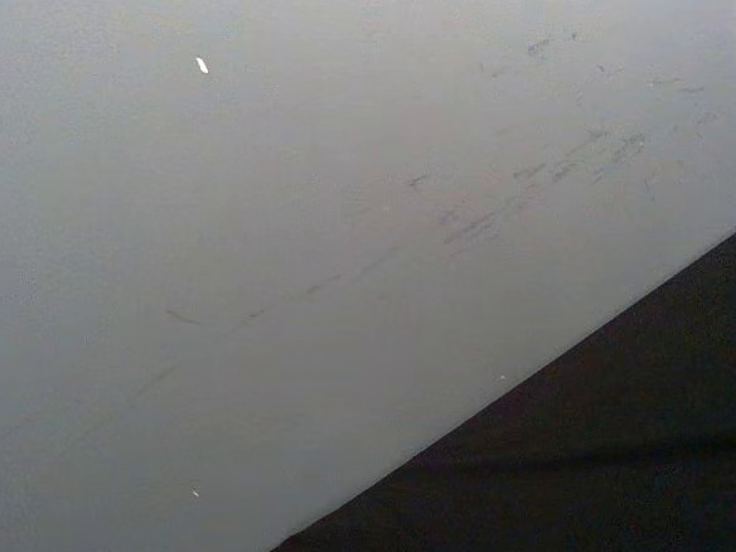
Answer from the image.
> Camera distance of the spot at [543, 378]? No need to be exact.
51 cm
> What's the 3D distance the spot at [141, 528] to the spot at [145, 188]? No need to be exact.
29 cm
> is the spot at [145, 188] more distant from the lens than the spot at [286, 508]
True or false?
false
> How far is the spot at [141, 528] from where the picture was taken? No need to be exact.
42 cm
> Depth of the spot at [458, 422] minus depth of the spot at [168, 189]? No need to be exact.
14 cm
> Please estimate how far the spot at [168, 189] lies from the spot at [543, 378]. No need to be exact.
40 cm
